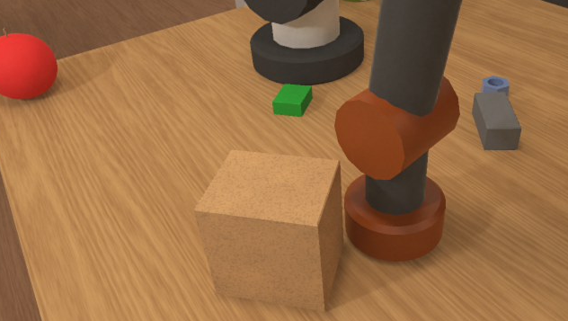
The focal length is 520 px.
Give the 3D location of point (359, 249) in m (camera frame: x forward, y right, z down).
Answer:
(0.386, 0.056, 0.066)

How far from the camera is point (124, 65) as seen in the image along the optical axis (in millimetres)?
692

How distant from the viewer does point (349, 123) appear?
336mm

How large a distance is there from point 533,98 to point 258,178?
34.7cm

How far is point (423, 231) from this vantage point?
14.19 inches

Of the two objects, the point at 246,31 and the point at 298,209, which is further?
the point at 246,31

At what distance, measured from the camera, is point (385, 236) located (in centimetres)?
36.2

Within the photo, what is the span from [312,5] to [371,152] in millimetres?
277

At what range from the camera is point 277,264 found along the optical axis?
33.5 centimetres

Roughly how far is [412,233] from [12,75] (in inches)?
18.79

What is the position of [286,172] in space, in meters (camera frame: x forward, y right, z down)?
(0.346, 0.002, 0.008)

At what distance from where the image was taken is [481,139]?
483 mm

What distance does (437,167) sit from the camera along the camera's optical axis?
461 millimetres

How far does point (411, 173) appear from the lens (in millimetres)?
347

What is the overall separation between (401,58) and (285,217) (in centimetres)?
11.3

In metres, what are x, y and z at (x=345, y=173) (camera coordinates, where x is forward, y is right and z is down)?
(0.468, 0.055, 0.011)

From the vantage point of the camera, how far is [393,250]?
368mm

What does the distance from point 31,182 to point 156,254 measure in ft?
0.570

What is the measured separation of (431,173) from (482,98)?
0.103 m
